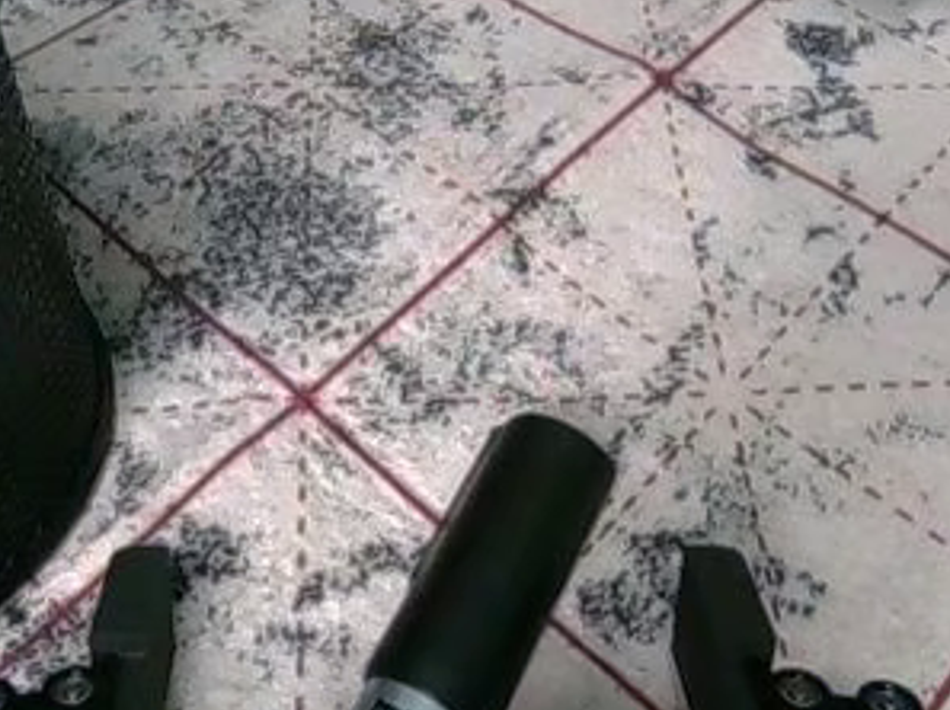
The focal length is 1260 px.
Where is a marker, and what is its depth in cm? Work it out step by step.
Pixel: (455, 650)
Endpoints: (392, 624), (515, 686)
Apparent size = √((515 - 392)² + (686 - 624)²) = 138 px
Physical size ≈ 1.9 cm
Depth = focal length · physical size / apparent size = 1260 · 1.9 / 138 = 17.3 cm
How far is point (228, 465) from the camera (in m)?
0.20
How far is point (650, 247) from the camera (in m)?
0.23
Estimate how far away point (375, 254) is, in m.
0.23
